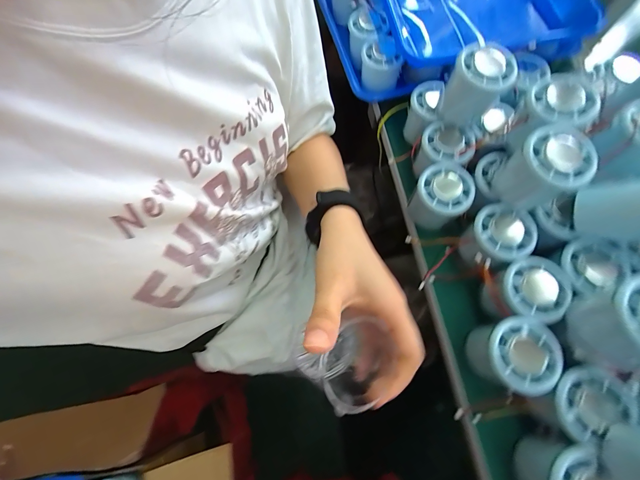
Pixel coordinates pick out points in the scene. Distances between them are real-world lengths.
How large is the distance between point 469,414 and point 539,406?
6.0 cm

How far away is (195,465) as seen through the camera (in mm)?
370

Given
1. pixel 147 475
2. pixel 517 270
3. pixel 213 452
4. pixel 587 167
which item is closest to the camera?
pixel 587 167

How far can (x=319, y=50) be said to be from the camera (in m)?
0.312

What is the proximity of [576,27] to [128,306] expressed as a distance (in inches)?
23.92

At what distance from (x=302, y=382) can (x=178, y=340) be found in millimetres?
771

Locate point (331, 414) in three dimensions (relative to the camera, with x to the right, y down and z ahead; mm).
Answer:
(38, 568, 924)

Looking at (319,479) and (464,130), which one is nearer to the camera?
(464,130)

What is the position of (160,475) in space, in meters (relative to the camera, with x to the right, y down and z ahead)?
(-0.192, 0.284, 0.342)

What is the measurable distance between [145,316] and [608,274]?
15.59 inches

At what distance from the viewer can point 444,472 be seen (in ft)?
2.425

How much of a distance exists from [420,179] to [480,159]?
0.072 meters

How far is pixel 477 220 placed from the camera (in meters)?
0.283

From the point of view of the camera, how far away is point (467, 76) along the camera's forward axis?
0.900 ft

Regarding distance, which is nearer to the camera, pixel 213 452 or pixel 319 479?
pixel 213 452

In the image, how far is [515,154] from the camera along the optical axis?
281mm

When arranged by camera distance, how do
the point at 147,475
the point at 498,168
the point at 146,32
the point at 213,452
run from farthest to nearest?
the point at 213,452, the point at 147,475, the point at 498,168, the point at 146,32

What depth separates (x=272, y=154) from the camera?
0.277 m

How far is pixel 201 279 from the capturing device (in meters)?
0.228

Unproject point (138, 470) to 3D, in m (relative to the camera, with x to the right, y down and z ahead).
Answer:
(-0.217, 0.276, 0.340)

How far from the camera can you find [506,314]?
25.9 cm

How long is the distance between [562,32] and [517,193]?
0.299 meters

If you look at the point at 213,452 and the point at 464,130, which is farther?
the point at 213,452
